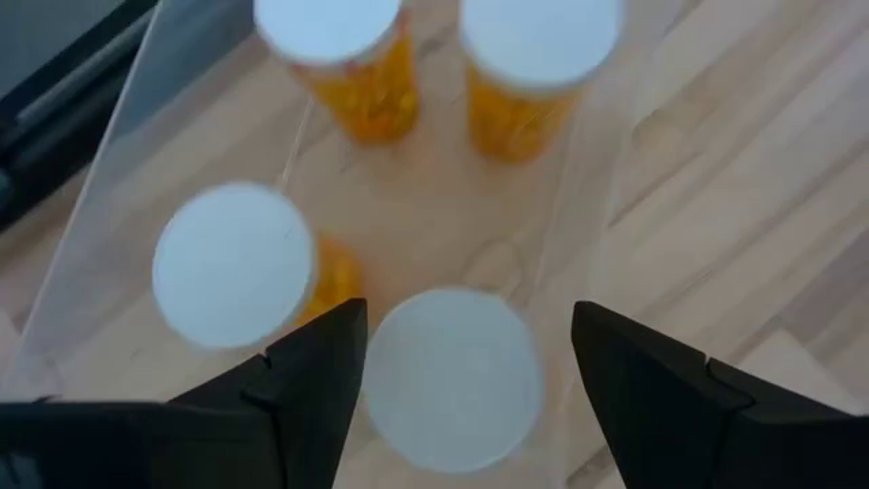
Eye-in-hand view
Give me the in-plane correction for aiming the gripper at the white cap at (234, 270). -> 6.4 cm to the left; 1.0 cm up.
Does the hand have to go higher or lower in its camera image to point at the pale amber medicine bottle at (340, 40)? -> Up.
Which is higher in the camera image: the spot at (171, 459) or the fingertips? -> The fingertips.
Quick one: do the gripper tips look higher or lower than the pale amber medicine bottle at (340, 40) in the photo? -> Lower.
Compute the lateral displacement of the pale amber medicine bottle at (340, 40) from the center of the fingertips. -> 3.8 cm to the left.
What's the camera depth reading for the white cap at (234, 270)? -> 11.6 cm.
